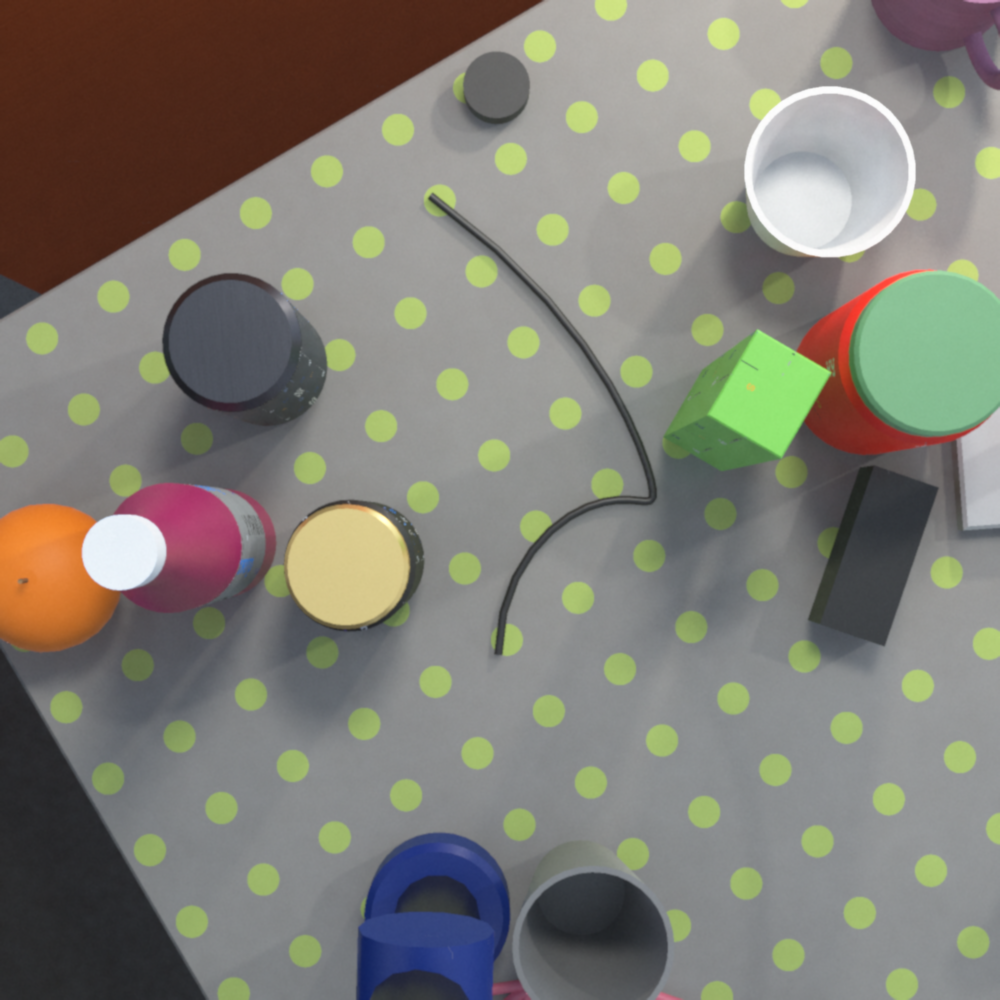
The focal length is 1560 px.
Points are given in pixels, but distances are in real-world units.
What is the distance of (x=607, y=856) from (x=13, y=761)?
1.907 feet

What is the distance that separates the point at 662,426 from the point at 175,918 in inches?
14.93

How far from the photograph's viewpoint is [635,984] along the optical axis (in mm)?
764

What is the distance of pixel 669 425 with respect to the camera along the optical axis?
85.9 centimetres

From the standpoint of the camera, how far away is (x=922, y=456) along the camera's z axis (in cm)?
85.8

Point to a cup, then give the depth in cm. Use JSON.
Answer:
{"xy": [591, 930], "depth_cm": 85.1}

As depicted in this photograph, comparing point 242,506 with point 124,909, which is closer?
point 242,506

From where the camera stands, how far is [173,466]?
858 mm

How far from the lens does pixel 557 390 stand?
85.9 centimetres

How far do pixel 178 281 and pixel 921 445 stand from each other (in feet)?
1.331

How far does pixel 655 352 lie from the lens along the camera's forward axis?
859 mm

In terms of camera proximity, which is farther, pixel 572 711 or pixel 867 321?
pixel 572 711

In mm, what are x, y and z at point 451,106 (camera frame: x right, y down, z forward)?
(-27, -217, 860)

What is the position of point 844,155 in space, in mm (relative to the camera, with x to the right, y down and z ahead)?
(186, -186, 842)

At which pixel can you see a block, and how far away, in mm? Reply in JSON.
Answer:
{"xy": [873, 554], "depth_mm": 824}

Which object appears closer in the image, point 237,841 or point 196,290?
point 196,290

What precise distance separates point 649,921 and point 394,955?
180mm

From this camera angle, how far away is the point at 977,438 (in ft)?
2.768

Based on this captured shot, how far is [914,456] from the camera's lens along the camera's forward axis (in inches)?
33.80
